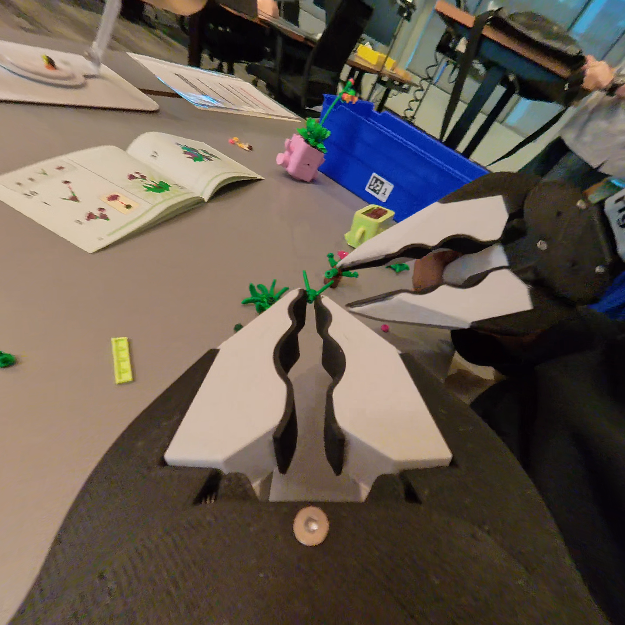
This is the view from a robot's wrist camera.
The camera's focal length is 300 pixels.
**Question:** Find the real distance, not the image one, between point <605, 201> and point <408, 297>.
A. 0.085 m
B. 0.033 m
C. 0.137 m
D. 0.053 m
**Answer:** C

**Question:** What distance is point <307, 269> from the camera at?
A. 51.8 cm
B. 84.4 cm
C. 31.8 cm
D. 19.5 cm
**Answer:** C

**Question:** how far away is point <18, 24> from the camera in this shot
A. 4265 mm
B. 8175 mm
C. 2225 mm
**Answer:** C

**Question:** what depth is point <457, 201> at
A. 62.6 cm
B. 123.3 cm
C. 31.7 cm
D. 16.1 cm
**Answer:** D

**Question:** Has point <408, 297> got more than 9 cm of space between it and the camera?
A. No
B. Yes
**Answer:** B

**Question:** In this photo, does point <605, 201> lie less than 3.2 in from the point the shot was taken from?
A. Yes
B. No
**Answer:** B

